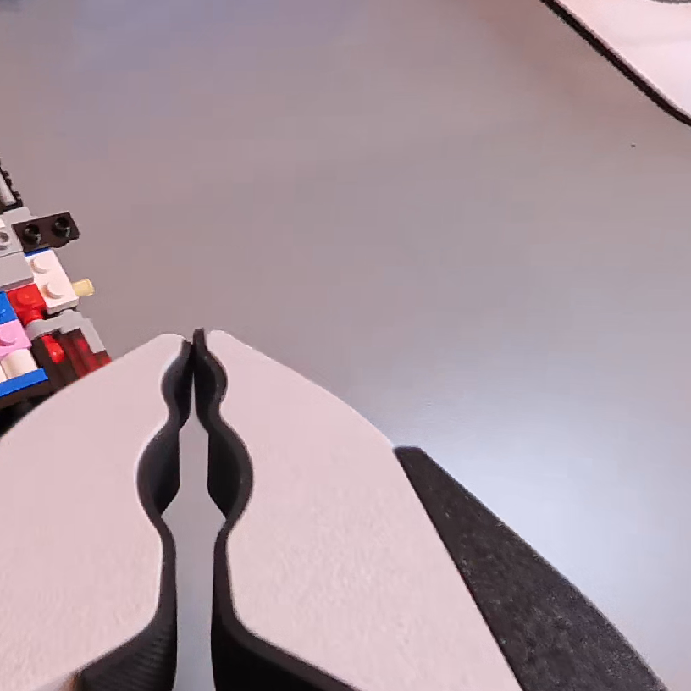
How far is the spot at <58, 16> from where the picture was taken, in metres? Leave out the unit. 0.238
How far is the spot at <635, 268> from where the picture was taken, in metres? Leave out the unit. 0.284
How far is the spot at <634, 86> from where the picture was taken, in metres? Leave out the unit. 0.353
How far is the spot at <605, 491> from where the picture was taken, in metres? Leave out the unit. 0.223
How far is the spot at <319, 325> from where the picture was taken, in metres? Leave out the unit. 0.213
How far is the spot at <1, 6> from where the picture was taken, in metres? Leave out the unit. 0.230
